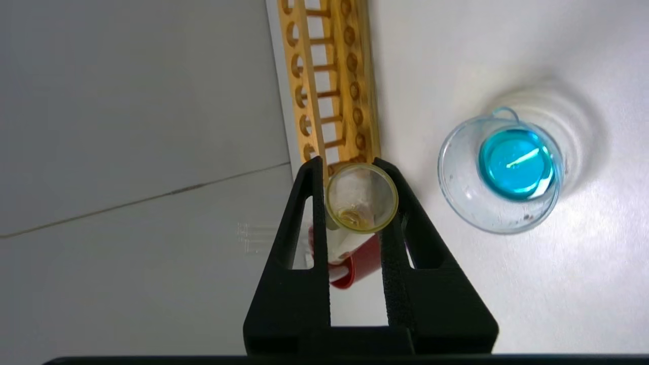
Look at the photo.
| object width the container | 0.09 m |
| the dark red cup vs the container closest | the container |
